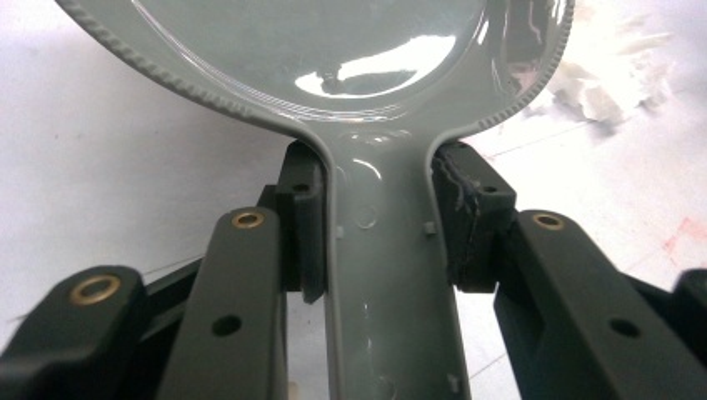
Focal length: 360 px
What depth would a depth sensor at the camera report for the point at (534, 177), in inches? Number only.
8.6
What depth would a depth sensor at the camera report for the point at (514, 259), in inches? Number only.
3.0
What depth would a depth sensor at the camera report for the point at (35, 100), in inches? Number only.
6.3
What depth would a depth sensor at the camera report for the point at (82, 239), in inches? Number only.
5.5
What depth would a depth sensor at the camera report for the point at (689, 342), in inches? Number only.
2.4
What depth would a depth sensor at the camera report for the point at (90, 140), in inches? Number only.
6.2
